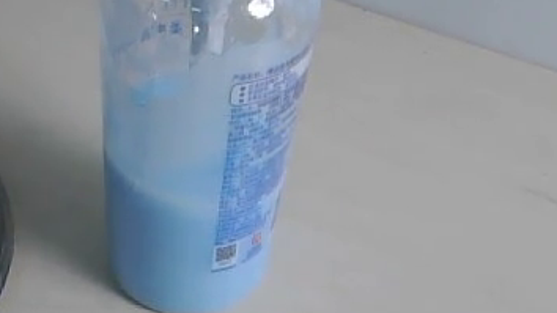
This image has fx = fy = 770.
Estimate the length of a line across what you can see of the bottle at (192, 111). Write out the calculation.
Real size ≈ 7.6 cm
Edges: (104, 111), (296, 111)
Apparent size = 296 − 104 = 192 px
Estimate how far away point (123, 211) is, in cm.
33.8
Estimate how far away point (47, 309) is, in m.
0.373
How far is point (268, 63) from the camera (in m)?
0.275
